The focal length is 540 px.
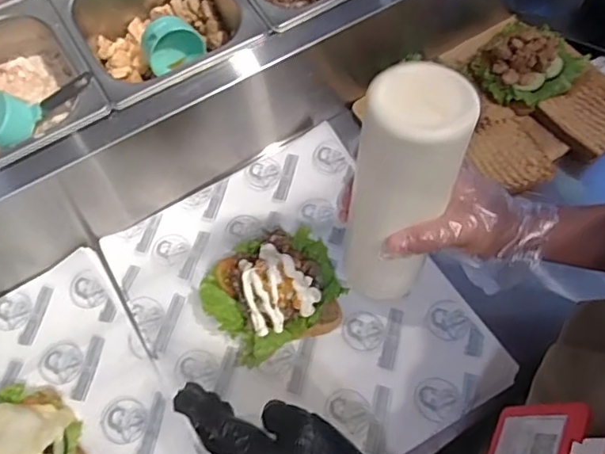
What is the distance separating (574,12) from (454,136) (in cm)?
58.9

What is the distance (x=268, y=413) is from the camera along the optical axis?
425 millimetres

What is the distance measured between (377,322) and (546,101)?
1.119ft

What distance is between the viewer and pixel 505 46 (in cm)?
66.8

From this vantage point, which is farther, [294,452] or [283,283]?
[283,283]

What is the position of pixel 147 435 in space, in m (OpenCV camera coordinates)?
(-0.148, 0.199, 0.515)

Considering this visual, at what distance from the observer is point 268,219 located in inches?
24.65

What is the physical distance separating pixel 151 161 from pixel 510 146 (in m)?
0.422

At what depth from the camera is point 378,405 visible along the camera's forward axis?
0.526m

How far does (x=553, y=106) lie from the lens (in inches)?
25.60

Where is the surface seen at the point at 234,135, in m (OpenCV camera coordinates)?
(-0.085, -0.114, 0.677)

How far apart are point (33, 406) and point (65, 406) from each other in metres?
0.030

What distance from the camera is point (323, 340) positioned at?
0.552 meters

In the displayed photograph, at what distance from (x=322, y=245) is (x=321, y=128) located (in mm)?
153

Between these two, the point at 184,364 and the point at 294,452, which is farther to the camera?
the point at 184,364

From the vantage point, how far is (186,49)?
60.4 cm

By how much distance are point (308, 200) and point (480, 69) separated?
10.98 inches

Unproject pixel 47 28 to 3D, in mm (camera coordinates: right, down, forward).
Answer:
(-259, -200, 545)

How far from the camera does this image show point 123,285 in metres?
0.585

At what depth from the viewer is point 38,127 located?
53.6 cm

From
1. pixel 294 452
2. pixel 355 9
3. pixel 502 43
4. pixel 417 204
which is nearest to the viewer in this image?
pixel 417 204

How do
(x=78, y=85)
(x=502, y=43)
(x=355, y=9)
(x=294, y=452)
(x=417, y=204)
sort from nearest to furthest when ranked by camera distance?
(x=417, y=204) < (x=294, y=452) < (x=78, y=85) < (x=355, y=9) < (x=502, y=43)
